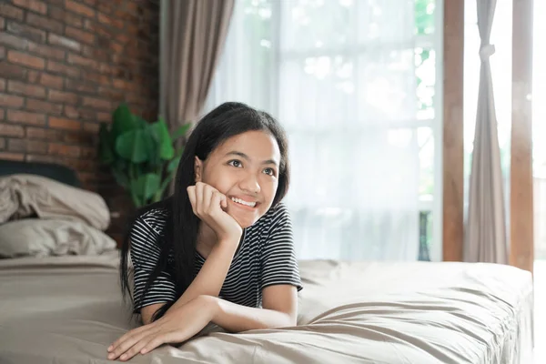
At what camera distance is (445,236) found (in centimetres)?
321

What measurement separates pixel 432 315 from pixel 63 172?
2486 millimetres

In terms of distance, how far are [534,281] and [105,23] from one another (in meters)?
3.15

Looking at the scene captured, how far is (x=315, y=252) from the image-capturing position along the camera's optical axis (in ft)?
11.5

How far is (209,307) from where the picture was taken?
40.4 inches

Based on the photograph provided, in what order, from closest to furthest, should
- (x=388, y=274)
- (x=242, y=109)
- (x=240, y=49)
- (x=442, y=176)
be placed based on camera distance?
(x=242, y=109)
(x=388, y=274)
(x=442, y=176)
(x=240, y=49)

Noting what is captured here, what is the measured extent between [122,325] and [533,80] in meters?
2.73

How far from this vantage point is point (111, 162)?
11.5ft

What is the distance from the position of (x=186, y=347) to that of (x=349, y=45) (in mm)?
2848

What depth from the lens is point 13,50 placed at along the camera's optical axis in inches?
122

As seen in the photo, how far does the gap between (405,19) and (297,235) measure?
1495 mm

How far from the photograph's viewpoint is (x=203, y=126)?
128 cm

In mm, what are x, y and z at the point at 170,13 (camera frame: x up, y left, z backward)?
(1245, 755, -4062)

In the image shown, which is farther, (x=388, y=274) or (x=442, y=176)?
(x=442, y=176)

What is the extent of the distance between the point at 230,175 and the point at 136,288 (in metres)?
0.33

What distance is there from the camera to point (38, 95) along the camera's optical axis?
129 inches

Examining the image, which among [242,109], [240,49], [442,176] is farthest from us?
[240,49]

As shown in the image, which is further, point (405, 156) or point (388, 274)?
point (405, 156)

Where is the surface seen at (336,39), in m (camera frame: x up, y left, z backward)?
(0.91, -0.40, -3.51)

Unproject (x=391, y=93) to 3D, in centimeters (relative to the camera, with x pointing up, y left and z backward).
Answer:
(54, -72, -335)

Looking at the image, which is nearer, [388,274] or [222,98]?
[388,274]

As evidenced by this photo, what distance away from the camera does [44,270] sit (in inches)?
78.0

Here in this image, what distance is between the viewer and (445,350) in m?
0.95
